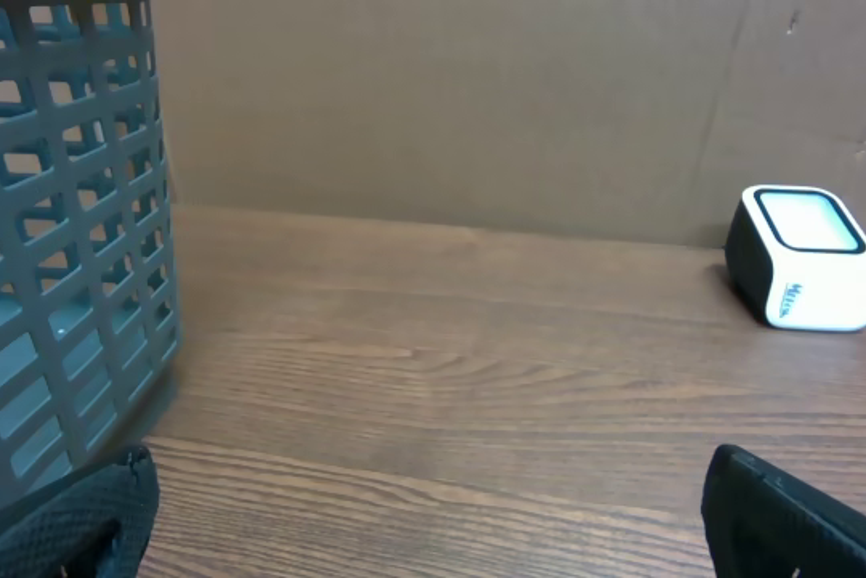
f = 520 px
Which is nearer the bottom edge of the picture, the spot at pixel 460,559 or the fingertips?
the spot at pixel 460,559

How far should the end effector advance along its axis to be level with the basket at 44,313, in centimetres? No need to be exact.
about 12 cm

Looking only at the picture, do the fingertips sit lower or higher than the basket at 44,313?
lower

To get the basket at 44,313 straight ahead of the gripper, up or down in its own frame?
down

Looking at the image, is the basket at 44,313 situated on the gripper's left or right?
left

